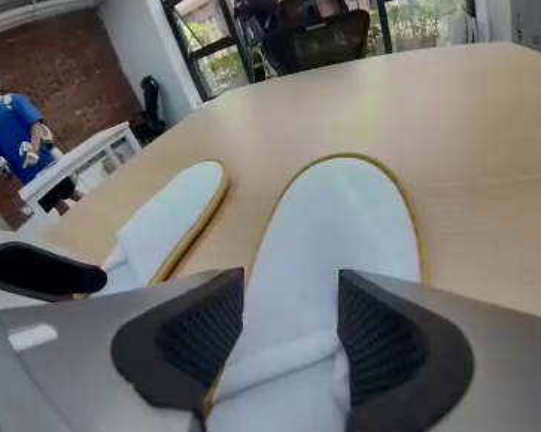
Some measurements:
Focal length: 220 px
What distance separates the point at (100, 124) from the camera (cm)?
261.0 centimeters.
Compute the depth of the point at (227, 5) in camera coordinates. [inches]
69.0 inches.
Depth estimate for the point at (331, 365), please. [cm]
9.6 centimeters.
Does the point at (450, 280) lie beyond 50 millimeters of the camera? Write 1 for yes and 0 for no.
1
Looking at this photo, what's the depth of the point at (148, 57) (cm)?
237.6 centimeters.
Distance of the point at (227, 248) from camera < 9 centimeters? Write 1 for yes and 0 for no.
0
